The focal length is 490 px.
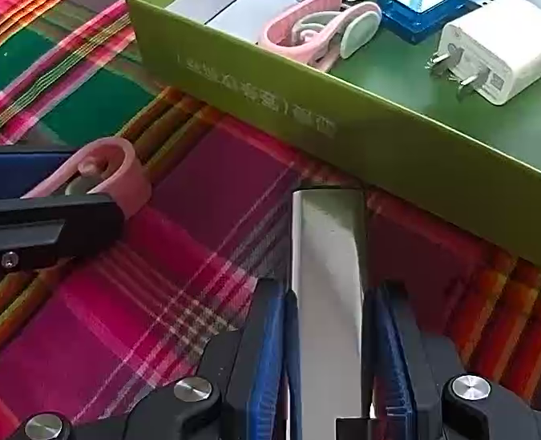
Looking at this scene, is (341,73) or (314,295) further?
(341,73)

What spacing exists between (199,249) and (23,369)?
0.066 meters

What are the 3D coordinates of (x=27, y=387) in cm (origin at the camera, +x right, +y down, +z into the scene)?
(-7.1, 4.9, 12.5)

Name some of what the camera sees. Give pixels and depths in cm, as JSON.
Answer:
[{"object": "flat metal bar", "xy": [329, 291], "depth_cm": 12.2}, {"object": "white plug", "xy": [501, 46], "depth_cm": 14.4}]

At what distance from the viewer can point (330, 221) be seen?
13.3 cm

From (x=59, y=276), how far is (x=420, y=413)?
114 millimetres

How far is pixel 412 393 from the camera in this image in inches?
3.07

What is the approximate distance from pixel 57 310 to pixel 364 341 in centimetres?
8.9

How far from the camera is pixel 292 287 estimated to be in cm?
12.5

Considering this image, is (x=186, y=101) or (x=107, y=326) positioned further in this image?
(x=186, y=101)

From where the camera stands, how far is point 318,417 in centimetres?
10.6

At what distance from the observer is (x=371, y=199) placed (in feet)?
0.481

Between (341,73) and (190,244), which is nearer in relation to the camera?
(190,244)

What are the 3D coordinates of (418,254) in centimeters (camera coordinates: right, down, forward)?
(4.2, 1.0, 13.6)

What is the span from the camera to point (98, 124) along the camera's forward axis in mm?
176

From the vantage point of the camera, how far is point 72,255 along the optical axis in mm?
132

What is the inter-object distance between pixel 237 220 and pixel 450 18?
0.114m

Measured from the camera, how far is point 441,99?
158mm
